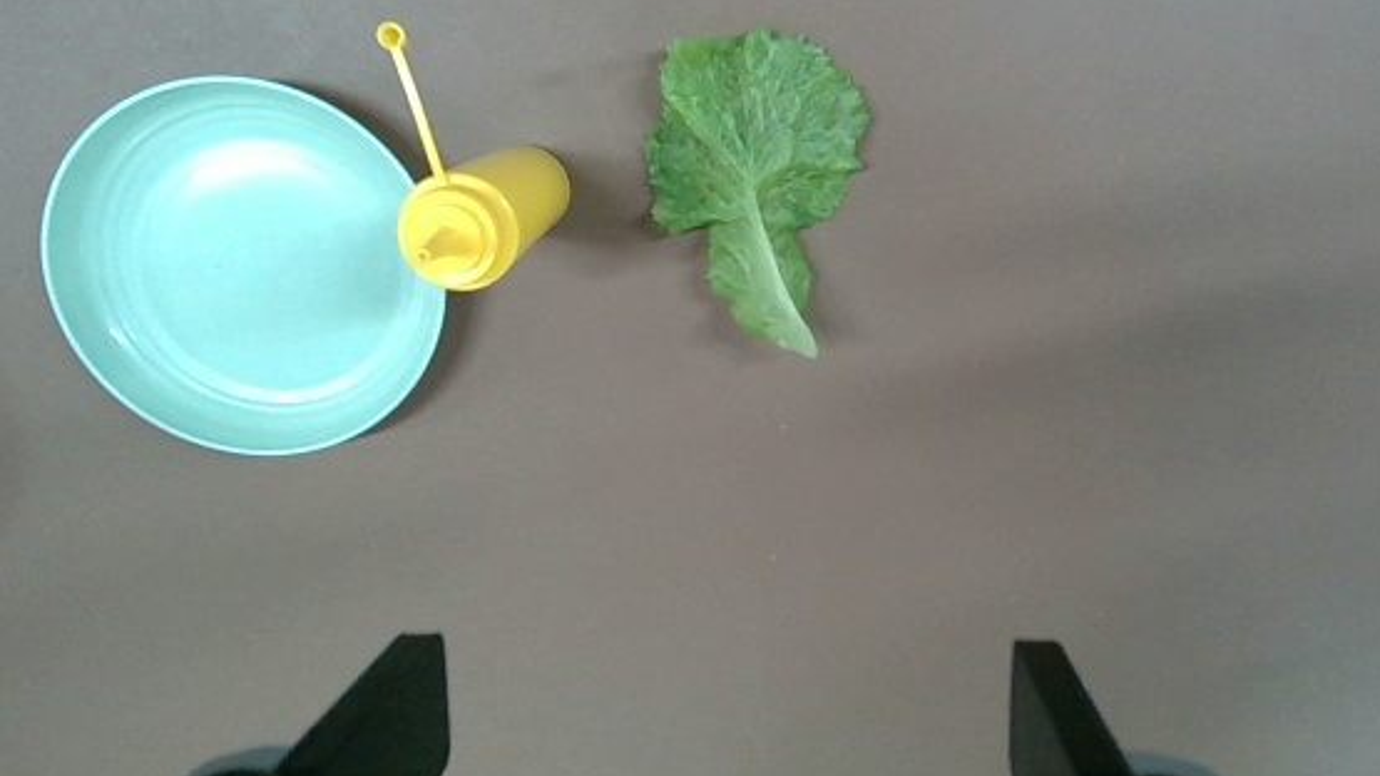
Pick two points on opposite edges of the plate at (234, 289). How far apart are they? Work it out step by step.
True span ≈ 19.6 cm
Opposite edges: (185, 81), (292, 451)
Span in pixels = √((292 - 185)² + (451 - 81)²) = 385 px
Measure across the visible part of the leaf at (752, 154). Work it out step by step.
True span ≈ 13.9 cm
Opposite edges: (719, 294), (781, 35)
Span in pixels = √((781 - 719)² + (294 - 35)²) = 266 px
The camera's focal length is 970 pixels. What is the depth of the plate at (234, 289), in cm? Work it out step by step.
Depth = focal length · true span / span in pixels = 970 · 19.6 / 385 = 49.4 cm
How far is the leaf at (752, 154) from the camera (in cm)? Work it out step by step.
Depth = focal length · true span / span in pixels = 970 · 13.9 / 266 = 50.7 cm
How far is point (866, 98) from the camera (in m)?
0.518
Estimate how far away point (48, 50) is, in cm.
48.2
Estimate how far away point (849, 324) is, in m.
0.547
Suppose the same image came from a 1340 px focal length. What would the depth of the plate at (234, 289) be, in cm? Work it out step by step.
Depth = focal length · true span / span in pixels = 1340 · 19.6 / 385 = 68.2 cm
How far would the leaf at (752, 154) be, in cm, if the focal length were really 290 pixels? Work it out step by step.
Depth = focal length · true span / span in pixels = 290 · 13.9 / 266 = 15.2 cm
